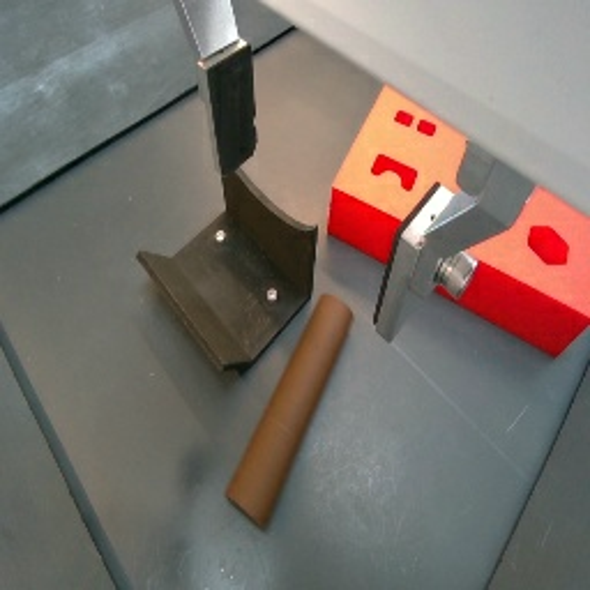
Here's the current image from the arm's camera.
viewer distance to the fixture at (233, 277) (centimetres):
34
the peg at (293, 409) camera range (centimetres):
27
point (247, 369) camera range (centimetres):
31
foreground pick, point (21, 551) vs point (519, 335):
point (21, 551)
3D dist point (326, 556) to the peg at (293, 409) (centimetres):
8
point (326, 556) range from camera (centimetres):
25
